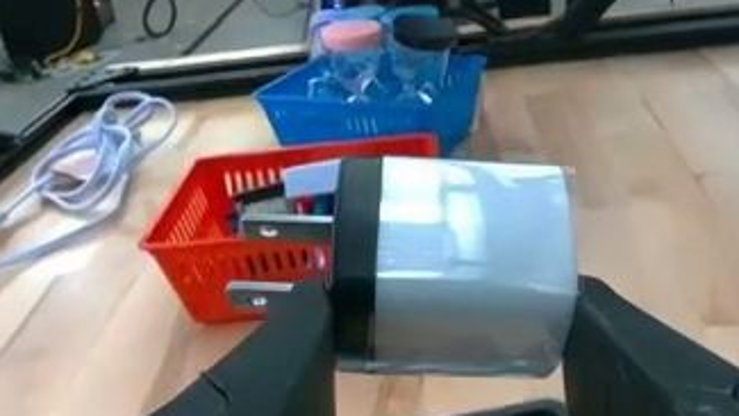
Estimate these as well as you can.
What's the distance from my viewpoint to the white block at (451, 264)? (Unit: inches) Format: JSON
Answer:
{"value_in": 4}
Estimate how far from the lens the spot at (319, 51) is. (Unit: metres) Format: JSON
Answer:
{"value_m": 0.59}
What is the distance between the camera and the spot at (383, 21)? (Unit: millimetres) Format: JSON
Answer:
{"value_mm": 530}
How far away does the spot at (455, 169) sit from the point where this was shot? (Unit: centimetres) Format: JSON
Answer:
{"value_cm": 11}
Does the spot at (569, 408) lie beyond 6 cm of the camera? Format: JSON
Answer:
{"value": true}
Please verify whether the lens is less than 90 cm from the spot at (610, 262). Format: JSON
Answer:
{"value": true}
